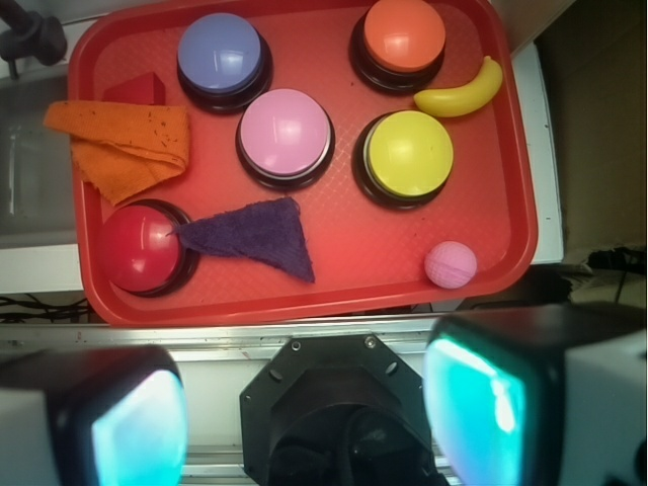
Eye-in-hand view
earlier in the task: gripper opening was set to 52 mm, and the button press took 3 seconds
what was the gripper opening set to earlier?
52 mm

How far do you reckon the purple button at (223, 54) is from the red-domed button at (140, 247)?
Approx. 17.3 centimetres.

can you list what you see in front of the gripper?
five domed buttons, an orange cloth, a dark purple cloth, a yellow banana, a pink ball and a red block, all on a tray.

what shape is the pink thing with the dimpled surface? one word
sphere

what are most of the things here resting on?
a red plastic tray

